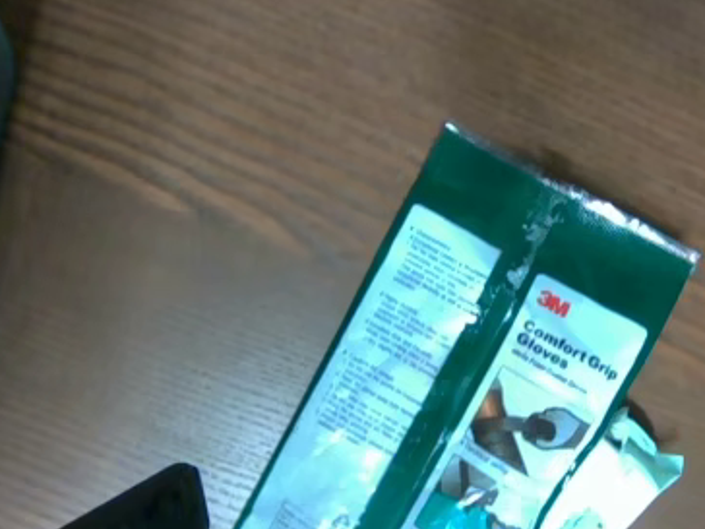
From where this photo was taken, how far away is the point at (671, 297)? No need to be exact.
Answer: 28 centimetres
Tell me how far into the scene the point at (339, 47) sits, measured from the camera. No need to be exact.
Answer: 32 centimetres
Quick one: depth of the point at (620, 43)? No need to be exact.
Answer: 30 centimetres
